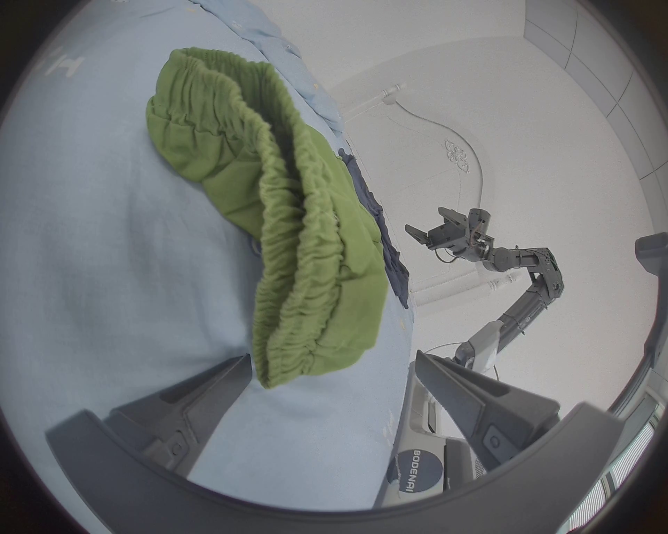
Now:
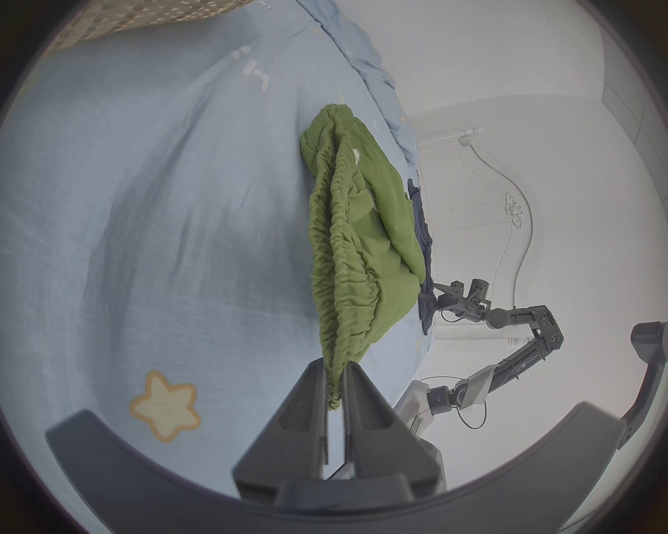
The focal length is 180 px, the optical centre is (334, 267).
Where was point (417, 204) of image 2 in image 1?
[355, 172]
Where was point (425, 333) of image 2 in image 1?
[405, 306]
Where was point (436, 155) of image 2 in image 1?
[363, 121]
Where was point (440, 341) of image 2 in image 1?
[422, 307]
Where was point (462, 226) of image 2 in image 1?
[409, 184]
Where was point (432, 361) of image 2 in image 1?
[421, 329]
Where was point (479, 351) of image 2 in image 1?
[464, 304]
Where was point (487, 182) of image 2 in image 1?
[422, 134]
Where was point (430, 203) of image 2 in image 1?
[369, 171]
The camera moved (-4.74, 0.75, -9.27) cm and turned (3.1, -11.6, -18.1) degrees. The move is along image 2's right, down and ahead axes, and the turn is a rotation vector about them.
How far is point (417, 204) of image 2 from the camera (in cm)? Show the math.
Match in image 1: (355, 172)
Lens distortion: too large to triangulate
Depth by eye: about 67.9 cm
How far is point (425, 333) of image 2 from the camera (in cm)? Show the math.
Match in image 1: (405, 306)
Lens distortion: too large to triangulate
Depth by eye: about 64.9 cm
